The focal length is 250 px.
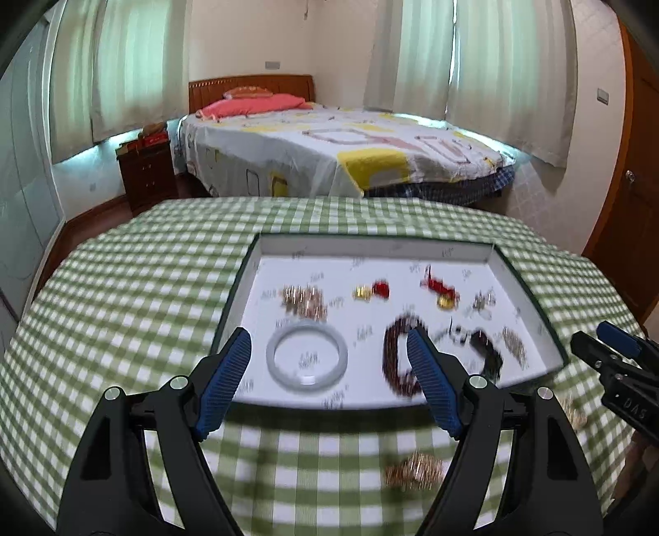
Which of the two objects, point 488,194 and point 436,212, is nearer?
point 436,212

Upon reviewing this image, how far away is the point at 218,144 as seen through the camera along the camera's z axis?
0.985 metres

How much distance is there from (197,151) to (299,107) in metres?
1.046

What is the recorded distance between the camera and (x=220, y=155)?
98.0cm

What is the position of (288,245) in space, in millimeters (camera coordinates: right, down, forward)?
(-52, -26, 315)

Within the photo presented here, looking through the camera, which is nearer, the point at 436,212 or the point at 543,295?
the point at 543,295

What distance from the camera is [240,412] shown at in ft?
0.539

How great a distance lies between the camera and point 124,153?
1286 millimetres

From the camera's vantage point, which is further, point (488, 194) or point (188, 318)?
point (488, 194)

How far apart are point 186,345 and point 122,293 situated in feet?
0.473

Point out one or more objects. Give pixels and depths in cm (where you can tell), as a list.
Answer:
- pale ring-shaped bangle (307, 357)
- shallow white tray (370, 247): 31.8 cm
- dark red bead bracelet (393, 350)
- pearl-and-gold brooch (304, 301): 25.2 cm
- tabletop (123, 296): 24.6 cm

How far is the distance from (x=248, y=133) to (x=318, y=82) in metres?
2.206

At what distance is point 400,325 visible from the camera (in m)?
0.229

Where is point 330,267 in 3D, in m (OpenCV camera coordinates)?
(0.000, 0.002, 0.308)

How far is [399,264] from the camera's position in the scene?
0.318 meters

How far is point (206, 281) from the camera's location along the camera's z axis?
28.0cm

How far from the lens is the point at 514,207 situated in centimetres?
136.0

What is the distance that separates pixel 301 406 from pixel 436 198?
82.9cm
